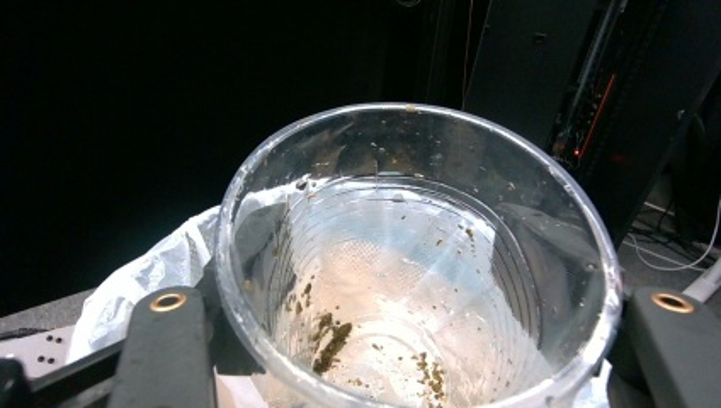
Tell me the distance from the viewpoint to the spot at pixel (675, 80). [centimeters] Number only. 130.7
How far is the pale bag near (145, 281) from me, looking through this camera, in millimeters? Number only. 191
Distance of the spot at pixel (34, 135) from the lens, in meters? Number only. 0.774
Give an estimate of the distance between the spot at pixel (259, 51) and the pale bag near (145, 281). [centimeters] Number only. 100.3
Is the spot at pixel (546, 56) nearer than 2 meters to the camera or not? Yep.
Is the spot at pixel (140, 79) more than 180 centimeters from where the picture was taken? Nope.
